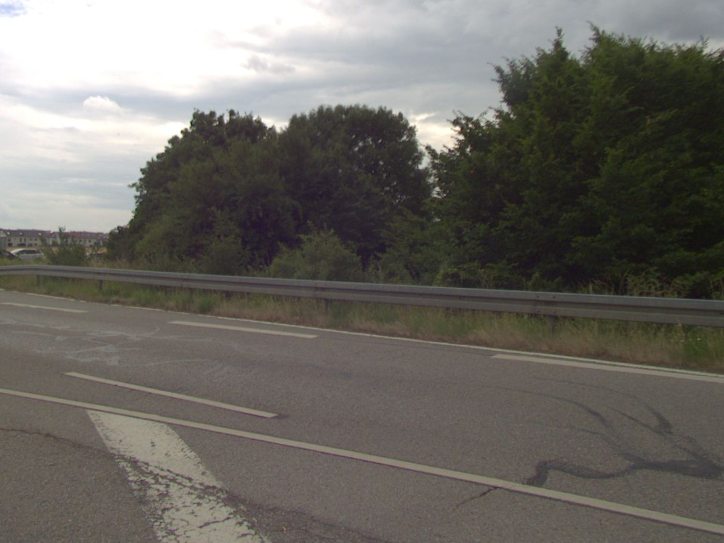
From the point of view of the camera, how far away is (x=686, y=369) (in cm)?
809

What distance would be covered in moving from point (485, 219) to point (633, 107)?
4.29 meters

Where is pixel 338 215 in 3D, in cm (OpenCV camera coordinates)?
(-102, -224, 2783)

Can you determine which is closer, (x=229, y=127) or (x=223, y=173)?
(x=223, y=173)

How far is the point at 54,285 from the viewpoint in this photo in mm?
18600

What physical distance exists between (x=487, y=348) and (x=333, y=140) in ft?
86.1

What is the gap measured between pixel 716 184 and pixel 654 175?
5.23ft

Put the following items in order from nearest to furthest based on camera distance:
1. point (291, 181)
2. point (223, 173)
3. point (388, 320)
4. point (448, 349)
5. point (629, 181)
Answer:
point (448, 349) → point (388, 320) → point (629, 181) → point (223, 173) → point (291, 181)

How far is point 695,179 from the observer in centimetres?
1531

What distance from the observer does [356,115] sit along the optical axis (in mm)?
36425

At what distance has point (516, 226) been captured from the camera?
15.8 meters

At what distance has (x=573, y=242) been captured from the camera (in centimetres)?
1600

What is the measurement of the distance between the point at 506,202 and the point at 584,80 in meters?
3.21

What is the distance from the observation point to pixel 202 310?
43.4ft

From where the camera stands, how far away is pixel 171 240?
23336 millimetres

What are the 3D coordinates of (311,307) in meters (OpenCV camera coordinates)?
(-0.92, 0.61, 11.93)

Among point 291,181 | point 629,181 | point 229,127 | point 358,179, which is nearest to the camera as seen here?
point 629,181

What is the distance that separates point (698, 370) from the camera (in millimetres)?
8043

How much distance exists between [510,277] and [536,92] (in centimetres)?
509

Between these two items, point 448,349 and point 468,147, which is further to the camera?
point 468,147

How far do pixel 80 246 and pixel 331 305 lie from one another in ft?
45.8

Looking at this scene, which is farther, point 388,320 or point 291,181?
point 291,181

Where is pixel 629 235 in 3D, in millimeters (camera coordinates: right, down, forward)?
(5319, -754, 14885)
